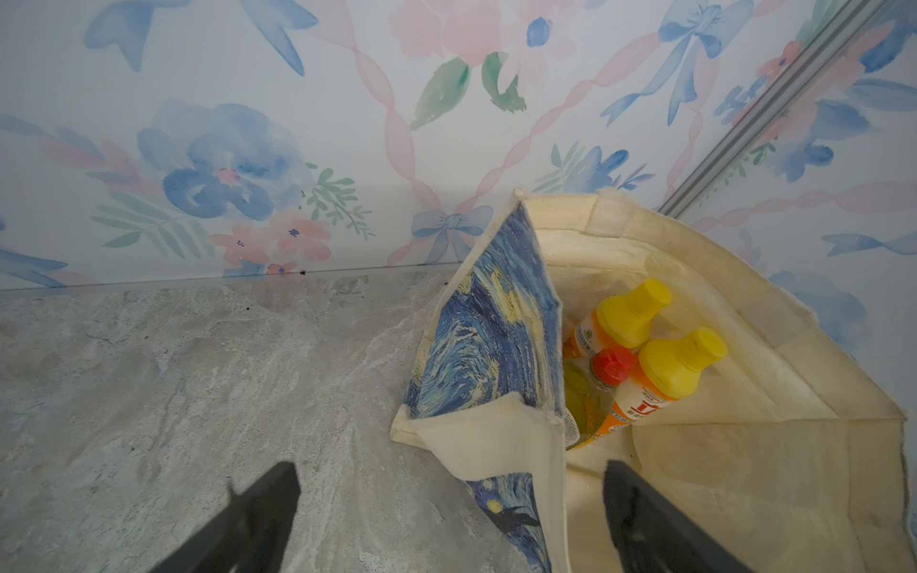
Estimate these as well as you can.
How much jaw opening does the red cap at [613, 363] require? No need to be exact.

3 cm.

